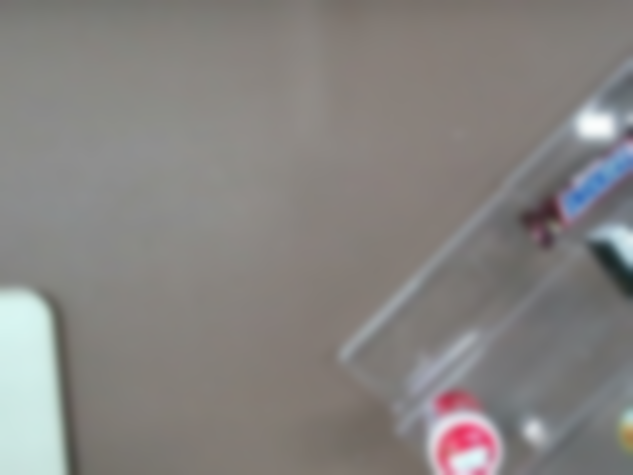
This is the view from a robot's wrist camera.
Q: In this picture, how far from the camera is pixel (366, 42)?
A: 61.7 centimetres
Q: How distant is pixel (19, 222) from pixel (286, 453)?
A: 34.5 centimetres
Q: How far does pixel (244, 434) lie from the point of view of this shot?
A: 63.3 centimetres
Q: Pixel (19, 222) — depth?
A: 65.1 centimetres
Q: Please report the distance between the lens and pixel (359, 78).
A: 61.8 centimetres
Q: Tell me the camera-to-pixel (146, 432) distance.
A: 64.4 centimetres
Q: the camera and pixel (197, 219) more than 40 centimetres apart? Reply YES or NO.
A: YES
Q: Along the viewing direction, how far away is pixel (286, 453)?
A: 62.7 centimetres
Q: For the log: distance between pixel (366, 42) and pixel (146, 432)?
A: 44.3 centimetres
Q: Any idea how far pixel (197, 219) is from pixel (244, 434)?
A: 22.0 centimetres
